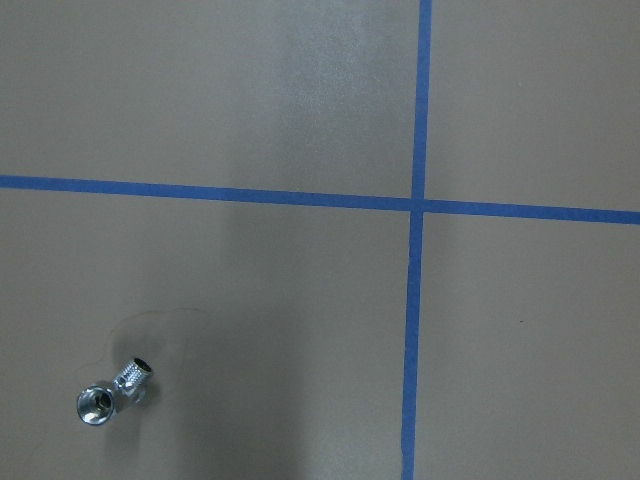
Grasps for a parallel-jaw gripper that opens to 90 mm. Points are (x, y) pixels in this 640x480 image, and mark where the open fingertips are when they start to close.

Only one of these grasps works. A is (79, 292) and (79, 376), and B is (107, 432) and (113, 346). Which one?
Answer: B

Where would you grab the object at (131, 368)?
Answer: [[99, 363], [148, 410]]

